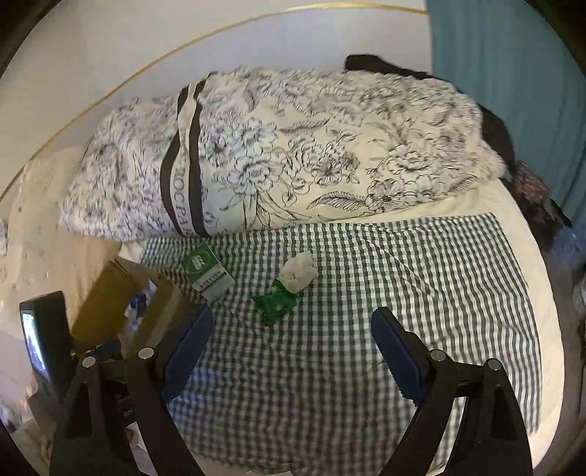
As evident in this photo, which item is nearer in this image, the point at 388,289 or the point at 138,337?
the point at 138,337

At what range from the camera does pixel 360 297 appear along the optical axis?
410 millimetres

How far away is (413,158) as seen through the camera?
1.527 feet

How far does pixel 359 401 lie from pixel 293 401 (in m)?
0.108

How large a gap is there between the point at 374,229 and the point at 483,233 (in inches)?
11.24

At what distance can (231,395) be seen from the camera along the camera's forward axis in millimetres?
336

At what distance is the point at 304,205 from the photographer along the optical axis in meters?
0.501

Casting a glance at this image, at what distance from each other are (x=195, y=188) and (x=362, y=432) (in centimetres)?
63.7

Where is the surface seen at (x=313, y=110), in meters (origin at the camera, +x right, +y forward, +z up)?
(0.052, 0.512, 0.355)

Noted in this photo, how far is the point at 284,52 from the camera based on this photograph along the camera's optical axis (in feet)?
2.610

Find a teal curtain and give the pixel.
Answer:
(513, 92)

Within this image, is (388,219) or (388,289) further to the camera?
(388,219)

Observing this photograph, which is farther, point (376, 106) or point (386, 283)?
point (376, 106)

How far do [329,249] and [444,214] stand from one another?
12.06 inches

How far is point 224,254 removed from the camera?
544 millimetres

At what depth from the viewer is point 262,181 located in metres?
0.508

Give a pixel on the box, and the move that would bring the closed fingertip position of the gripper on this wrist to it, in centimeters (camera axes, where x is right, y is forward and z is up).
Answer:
(110, 304), offset (-46.0, 28.6, -11.0)

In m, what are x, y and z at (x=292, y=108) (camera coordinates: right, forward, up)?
(-0.003, 0.523, 0.365)

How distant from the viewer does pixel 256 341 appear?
0.399 m
